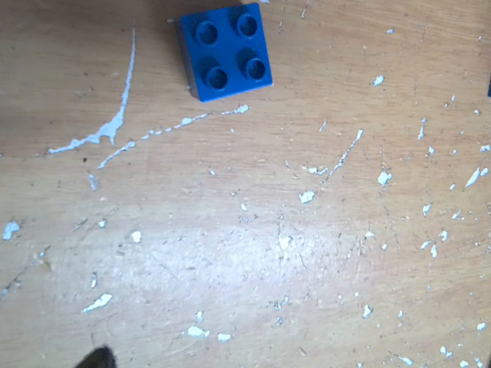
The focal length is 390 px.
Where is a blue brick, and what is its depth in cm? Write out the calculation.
Position in the image: (223, 44)
Endpoints: (184, 60), (265, 45)
Size in the image = sqrt((265 - 184)^2 + (60 - 45)^2) = 82 px
True size: about 3.3 cm
Distance = focal length * true size / size in the image = 390 * 3.3 / 82 = 15.7 cm
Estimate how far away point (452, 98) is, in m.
0.240
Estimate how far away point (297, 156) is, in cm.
20.2
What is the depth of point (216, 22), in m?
0.151
